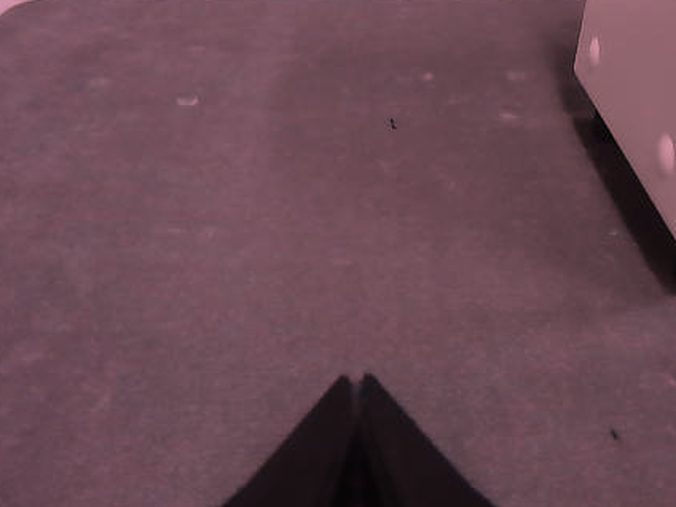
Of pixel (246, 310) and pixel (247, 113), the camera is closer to pixel (246, 310).
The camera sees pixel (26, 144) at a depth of 45.5cm.
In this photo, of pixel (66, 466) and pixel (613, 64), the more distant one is pixel (613, 64).
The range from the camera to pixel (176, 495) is 24.8cm.
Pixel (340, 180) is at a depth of 41.3cm.
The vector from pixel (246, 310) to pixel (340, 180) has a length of 11.9cm.
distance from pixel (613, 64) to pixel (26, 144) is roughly 35.1cm
